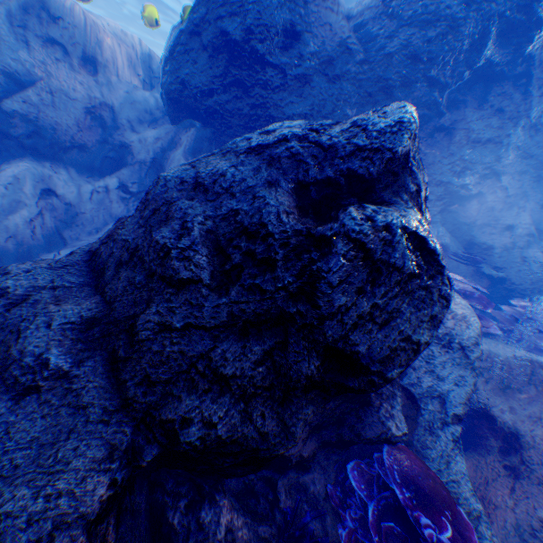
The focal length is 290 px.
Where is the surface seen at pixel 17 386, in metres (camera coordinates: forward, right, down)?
(1.91, -1.70, 0.77)

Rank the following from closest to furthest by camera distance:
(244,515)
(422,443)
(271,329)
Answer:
(271,329) < (244,515) < (422,443)

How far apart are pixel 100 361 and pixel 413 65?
7.76 m

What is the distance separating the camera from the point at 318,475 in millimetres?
3157

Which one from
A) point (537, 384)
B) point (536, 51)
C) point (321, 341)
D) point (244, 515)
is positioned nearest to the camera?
point (321, 341)

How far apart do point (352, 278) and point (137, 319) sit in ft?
4.96

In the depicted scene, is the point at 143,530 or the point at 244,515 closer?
the point at 143,530

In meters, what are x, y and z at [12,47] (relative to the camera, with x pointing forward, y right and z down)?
(5.92, -5.51, -4.75)

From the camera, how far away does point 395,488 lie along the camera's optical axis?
2625mm

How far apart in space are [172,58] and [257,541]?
27.2 ft

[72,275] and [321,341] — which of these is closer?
[321,341]

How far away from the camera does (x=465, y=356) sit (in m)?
4.11

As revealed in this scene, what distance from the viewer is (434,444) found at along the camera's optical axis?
3417 millimetres

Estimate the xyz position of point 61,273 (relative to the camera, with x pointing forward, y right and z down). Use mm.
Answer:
(2688, -1997, 15)

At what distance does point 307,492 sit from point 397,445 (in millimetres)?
1073

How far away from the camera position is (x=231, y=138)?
6.92 meters

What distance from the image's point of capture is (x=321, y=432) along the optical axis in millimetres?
3081

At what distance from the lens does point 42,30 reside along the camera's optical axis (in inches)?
249

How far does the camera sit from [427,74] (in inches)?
246

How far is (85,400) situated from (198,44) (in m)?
6.92

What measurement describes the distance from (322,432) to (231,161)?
289 centimetres

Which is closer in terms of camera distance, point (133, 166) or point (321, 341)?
point (321, 341)

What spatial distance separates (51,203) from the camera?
21.6 feet
